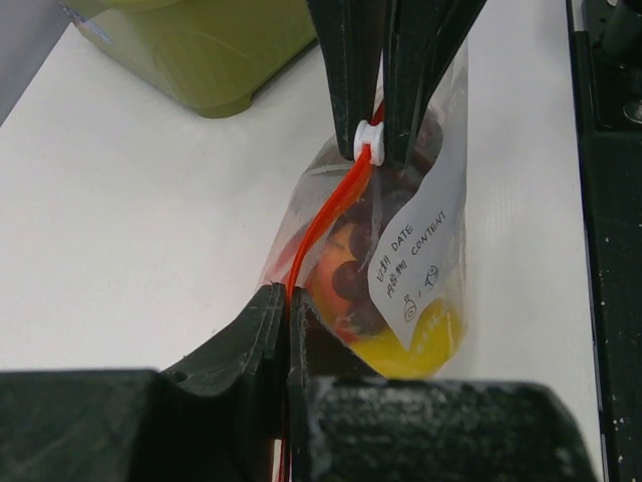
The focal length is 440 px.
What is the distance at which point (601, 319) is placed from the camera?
0.342 meters

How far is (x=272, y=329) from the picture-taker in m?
0.107

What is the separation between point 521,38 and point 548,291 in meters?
0.308

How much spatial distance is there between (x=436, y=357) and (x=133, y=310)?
30.0cm

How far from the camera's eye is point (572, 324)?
34.4 cm

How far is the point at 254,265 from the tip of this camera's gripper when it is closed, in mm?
267

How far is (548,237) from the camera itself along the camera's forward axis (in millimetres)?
382

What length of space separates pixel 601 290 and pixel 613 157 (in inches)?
5.36

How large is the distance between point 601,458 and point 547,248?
0.161 metres

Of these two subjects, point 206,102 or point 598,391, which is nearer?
point 598,391

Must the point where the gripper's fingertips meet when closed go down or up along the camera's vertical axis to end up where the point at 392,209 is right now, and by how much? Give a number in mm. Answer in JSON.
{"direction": "up", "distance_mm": 31}

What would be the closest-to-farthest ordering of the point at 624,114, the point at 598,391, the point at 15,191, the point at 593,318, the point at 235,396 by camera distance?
the point at 235,396 < the point at 598,391 < the point at 593,318 < the point at 624,114 < the point at 15,191

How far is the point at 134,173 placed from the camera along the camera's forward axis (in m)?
0.490

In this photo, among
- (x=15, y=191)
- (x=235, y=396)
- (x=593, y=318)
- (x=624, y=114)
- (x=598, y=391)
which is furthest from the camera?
(x=15, y=191)

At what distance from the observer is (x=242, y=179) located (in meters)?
0.462

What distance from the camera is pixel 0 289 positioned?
1.446 ft

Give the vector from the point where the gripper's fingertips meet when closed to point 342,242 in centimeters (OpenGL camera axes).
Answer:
(1.9, 1.8, -1.7)

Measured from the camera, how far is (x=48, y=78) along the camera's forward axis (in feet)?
1.979

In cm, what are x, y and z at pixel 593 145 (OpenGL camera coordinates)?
(25.5, 9.0, -41.7)

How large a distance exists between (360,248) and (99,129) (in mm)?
490

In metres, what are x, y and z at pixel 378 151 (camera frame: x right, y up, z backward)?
(0.021, 0.032, -0.159)

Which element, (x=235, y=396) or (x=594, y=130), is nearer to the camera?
(x=235, y=396)

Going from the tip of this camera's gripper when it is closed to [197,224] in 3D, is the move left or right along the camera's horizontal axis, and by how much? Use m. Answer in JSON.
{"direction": "left", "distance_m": 0.117}

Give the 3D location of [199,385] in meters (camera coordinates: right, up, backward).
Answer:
(-0.020, -0.023, -0.069)

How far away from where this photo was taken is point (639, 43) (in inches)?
16.52

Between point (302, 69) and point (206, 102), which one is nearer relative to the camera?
point (206, 102)

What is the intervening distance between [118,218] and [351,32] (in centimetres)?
39.7
